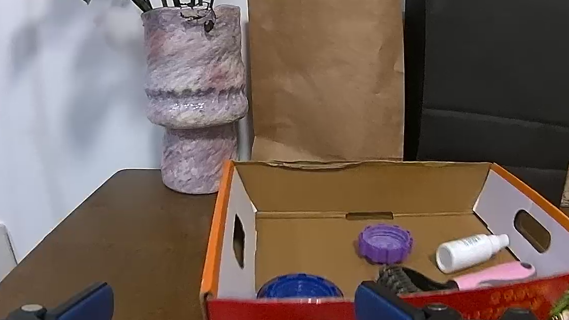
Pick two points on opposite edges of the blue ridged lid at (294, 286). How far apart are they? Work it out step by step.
Physical size ~ 5.9 cm
Edge pixels: (262, 286), (336, 286)
Apparent size = 336 - 262 = 74 px
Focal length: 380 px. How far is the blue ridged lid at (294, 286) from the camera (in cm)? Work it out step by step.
Distance from the camera = focal length * physical size / apparent size = 380 * 5.9 / 74 = 30.3 cm
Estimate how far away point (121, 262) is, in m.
0.363
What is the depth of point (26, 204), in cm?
71.8
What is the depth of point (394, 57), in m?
0.435
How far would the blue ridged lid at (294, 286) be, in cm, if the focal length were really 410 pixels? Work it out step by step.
Distance from the camera = focal length * physical size / apparent size = 410 * 5.9 / 74 = 32.7 cm
